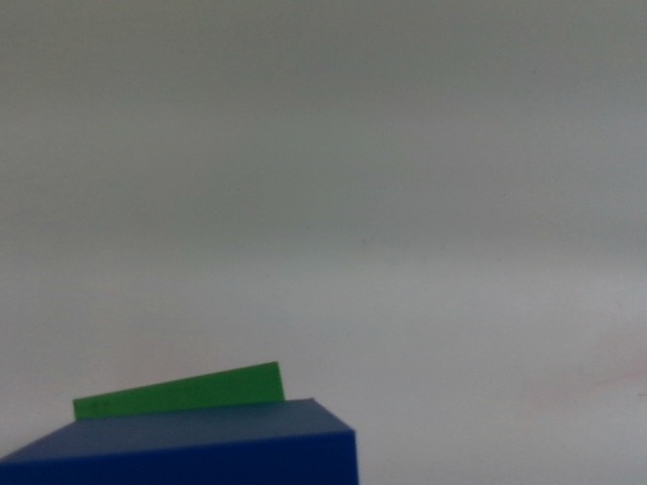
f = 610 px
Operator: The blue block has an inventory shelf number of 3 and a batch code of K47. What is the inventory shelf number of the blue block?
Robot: The inventory shelf number of the blue block is 3.
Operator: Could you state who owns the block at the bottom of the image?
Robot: The owner of the block cannot be determined from the photo.
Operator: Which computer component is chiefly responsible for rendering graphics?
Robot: The graphics processing unit.
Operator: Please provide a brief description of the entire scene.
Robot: The photo shows a plain, pale grey surface with a blue block at the bottom edge. A green object is partly hidden behind the block. The rest of the surface is mostly empty, with faint reddish marks towards the right.
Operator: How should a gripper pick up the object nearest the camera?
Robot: It should grasp the object firmly by two opposite sides and lift it straight up, taking care not to knock its neighbour.
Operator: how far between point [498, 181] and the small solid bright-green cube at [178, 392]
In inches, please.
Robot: about 5.8in
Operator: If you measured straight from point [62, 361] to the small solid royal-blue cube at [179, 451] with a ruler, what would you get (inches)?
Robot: about 4.1in
